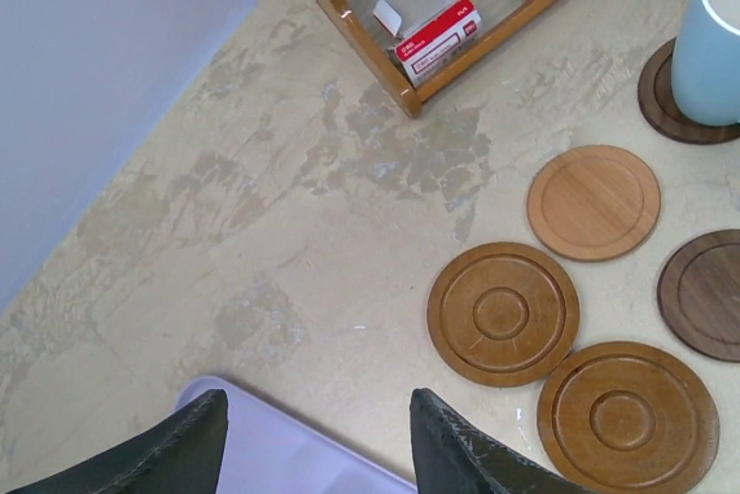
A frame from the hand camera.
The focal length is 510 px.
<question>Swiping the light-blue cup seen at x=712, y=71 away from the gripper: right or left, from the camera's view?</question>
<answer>right</answer>
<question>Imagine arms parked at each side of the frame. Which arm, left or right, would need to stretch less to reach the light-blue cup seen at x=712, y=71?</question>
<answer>right</answer>
